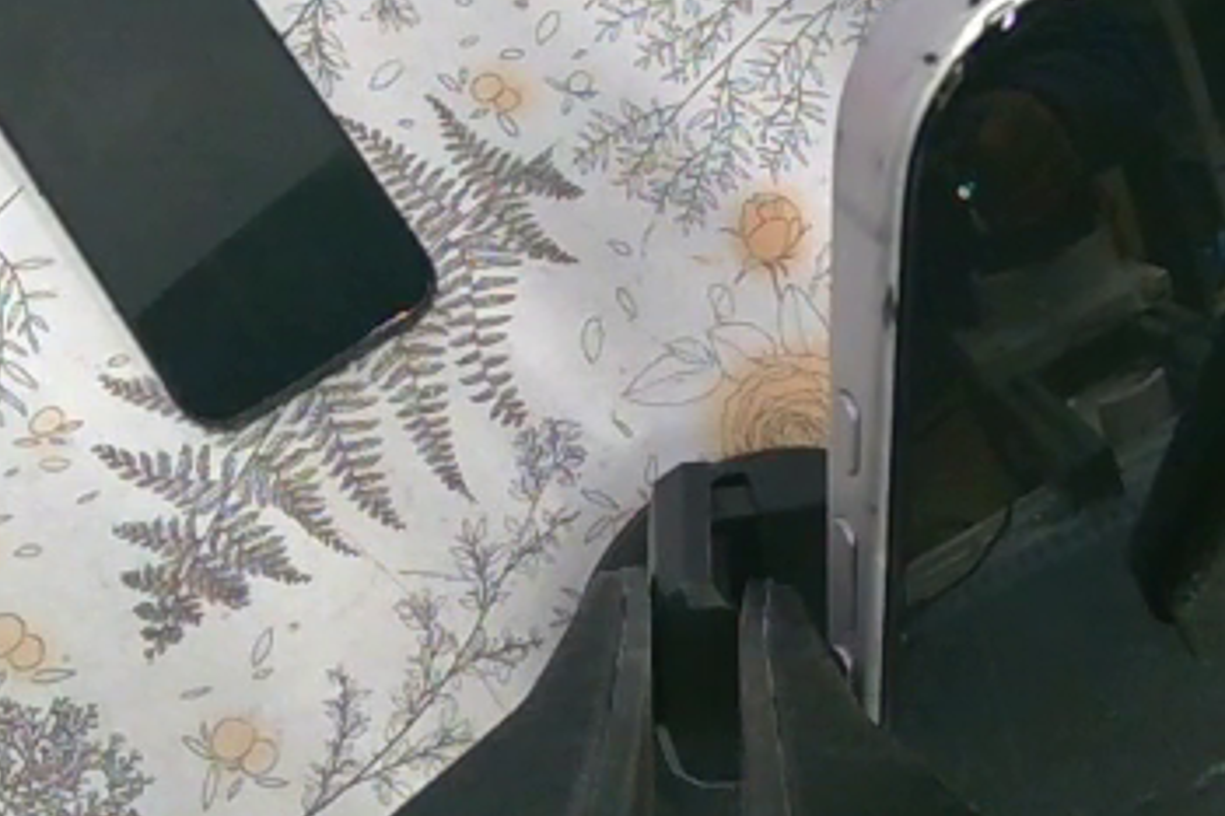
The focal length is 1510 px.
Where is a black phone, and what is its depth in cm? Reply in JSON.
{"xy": [180, 141], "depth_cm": 38.1}
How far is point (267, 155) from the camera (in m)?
0.382
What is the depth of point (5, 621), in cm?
35.0
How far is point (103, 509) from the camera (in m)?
0.360
